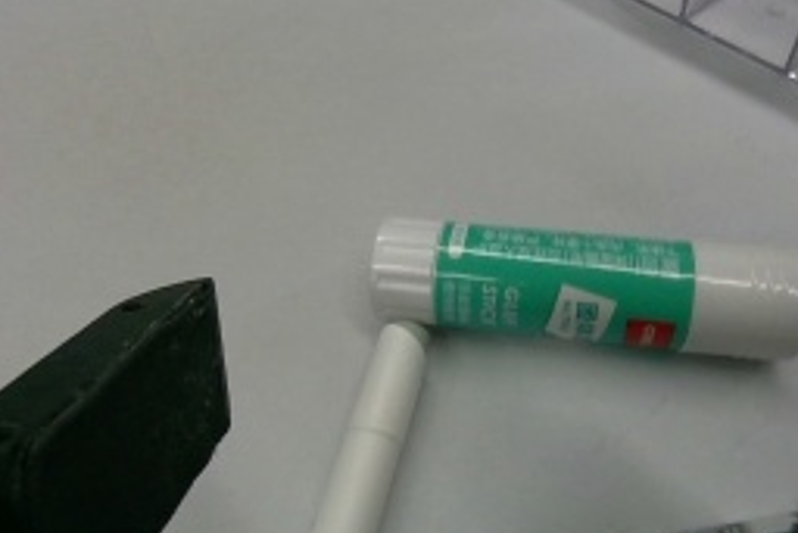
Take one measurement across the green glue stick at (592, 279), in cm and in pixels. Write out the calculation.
Real size ≈ 2.4 cm
Endpoints: (587, 340), (596, 235)
Size in pixels = sqrt((596 - 587)^2 + (340 - 235)^2) = 105 px
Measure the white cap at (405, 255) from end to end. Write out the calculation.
Real size ≈ 2.4 cm
Endpoints: (399, 320), (409, 218)
Size in pixels = sqrt((409 - 399)^2 + (320 - 218)^2) = 102 px
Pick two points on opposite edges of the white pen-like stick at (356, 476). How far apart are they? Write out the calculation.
Real size ≈ 1.1 cm
Endpoints: (333, 469), (387, 487)
Size in pixels = sqrt((387 - 333)^2 + (487 - 469)^2) = 57 px
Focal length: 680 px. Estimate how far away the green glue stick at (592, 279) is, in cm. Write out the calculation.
Depth = focal length * real size / size in pixels = 680 * 2.4 / 105 = 15.5 cm
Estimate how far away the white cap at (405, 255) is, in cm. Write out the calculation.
Depth = focal length * real size / size in pixels = 680 * 2.4 / 102 = 16.0 cm
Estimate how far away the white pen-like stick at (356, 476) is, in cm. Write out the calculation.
Depth = focal length * real size / size in pixels = 680 * 1.1 / 57 = 13.1 cm
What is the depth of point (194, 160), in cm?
20.6
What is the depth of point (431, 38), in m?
0.24
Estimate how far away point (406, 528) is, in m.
0.14
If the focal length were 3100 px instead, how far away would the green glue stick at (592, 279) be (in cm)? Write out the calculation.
Depth = focal length * real size / size in pixels = 3100 * 2.4 / 105 = 70.9 cm
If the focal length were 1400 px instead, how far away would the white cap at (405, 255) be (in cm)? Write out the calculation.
Depth = focal length * real size / size in pixels = 1400 * 2.4 / 102 = 32.9 cm
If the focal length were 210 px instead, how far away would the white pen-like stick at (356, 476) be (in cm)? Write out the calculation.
Depth = focal length * real size / size in pixels = 210 * 1.1 / 57 = 4.1 cm
